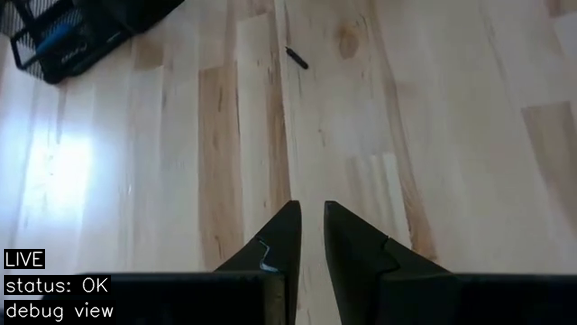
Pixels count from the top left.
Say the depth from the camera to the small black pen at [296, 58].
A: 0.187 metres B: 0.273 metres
B
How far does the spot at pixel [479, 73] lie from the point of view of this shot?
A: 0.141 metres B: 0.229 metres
B
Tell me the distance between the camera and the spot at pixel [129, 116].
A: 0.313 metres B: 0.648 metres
A
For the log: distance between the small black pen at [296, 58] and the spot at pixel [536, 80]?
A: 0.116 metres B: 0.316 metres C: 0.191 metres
C
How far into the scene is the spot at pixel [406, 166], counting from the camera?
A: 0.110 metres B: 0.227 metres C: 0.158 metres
B
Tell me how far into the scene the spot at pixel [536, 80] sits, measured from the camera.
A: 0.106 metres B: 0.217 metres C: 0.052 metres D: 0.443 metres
B
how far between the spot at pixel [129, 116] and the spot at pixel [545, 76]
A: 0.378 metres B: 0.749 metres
A
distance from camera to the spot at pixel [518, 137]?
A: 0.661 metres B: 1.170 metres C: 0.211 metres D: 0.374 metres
C
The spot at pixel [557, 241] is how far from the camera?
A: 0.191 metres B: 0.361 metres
A
